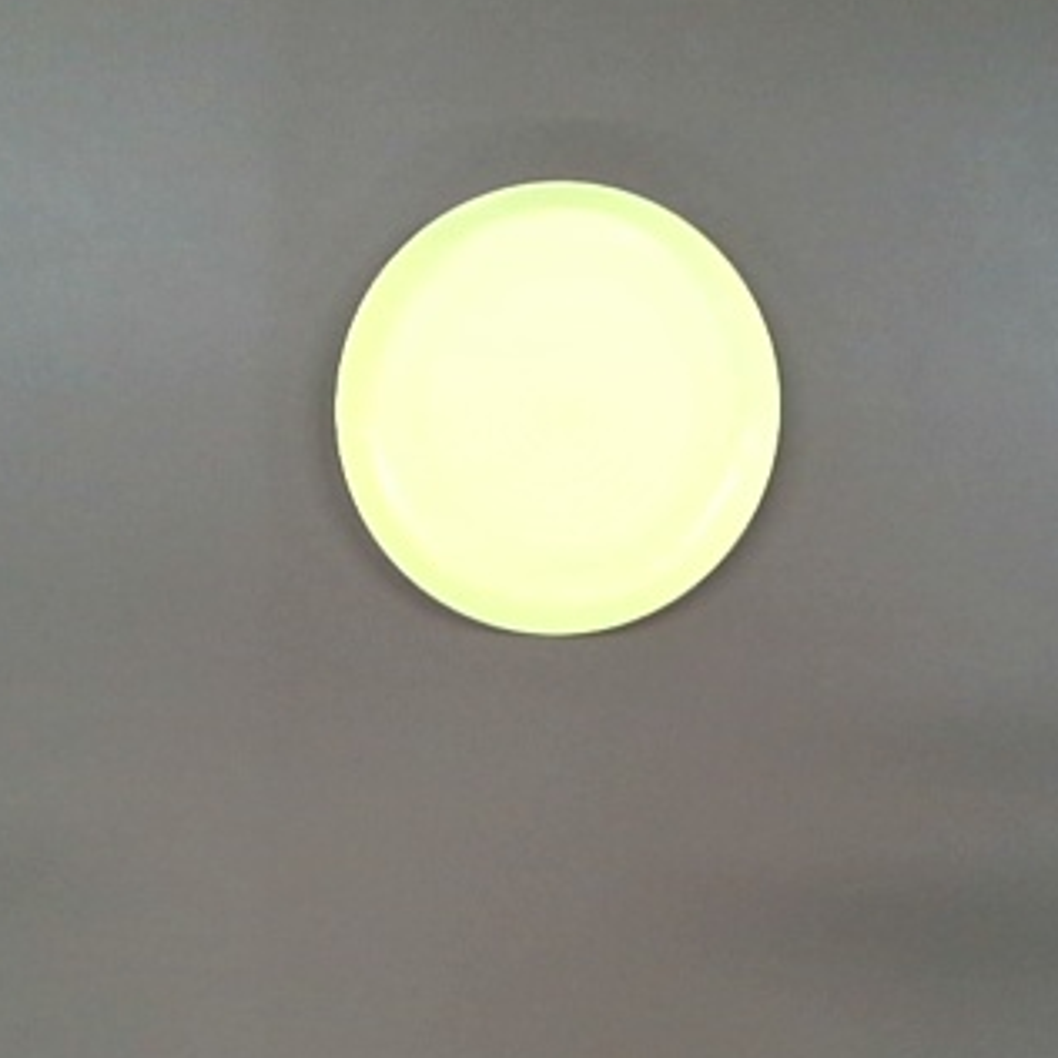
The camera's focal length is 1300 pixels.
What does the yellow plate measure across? 18.5cm
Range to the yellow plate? 54.7cm
